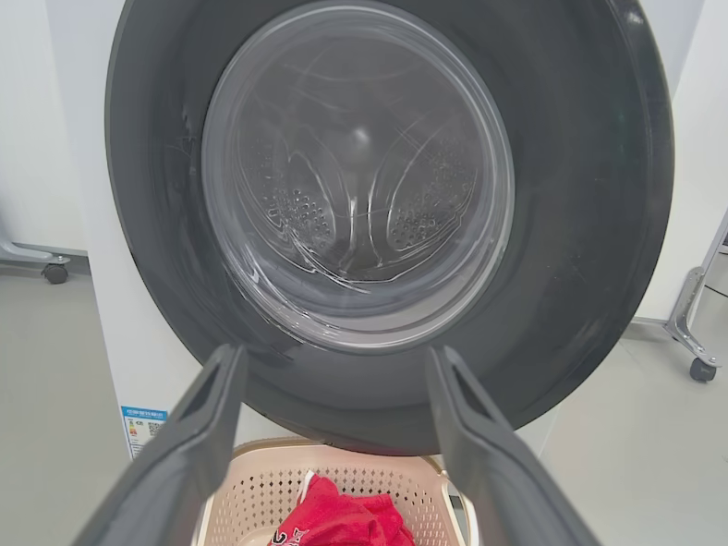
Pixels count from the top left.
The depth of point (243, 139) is 43.1 centimeters.
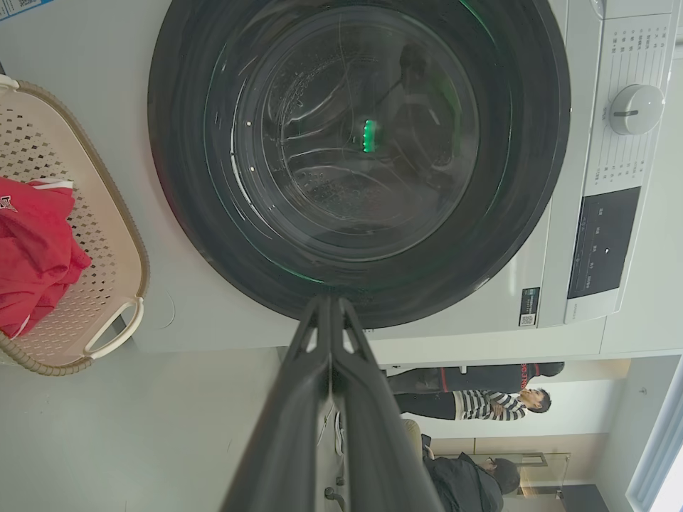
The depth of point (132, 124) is 40.5 centimeters.
